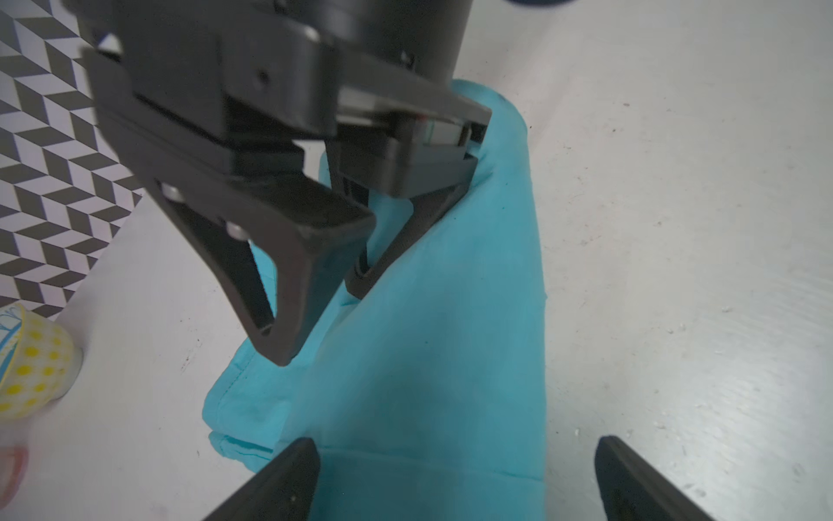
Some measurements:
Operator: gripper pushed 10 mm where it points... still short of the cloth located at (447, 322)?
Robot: yes
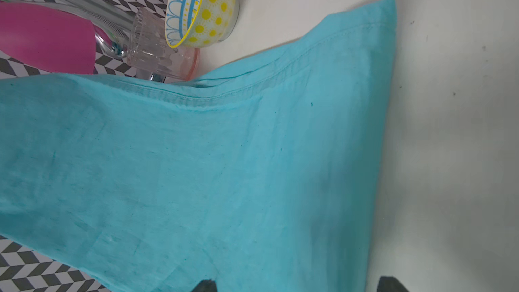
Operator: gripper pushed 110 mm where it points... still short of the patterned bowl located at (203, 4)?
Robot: yes
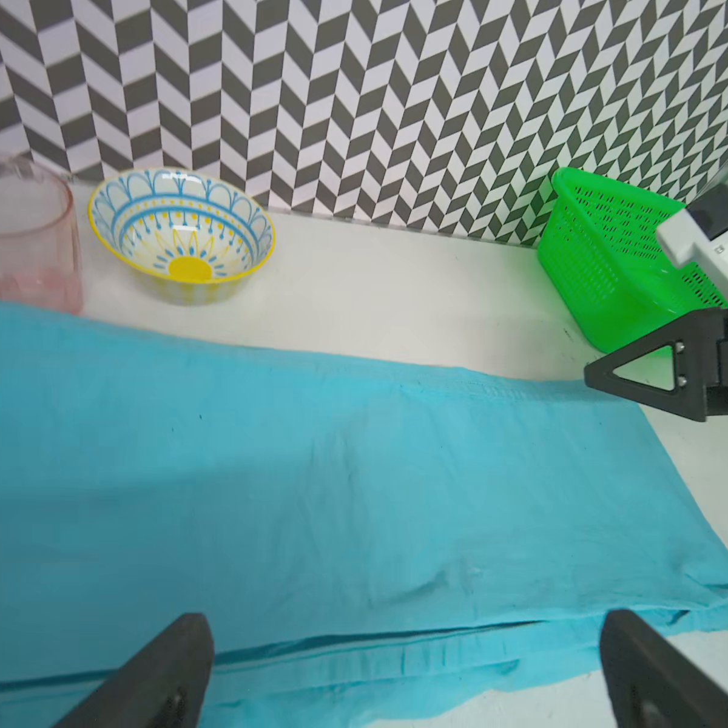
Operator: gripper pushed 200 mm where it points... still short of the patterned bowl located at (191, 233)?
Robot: yes
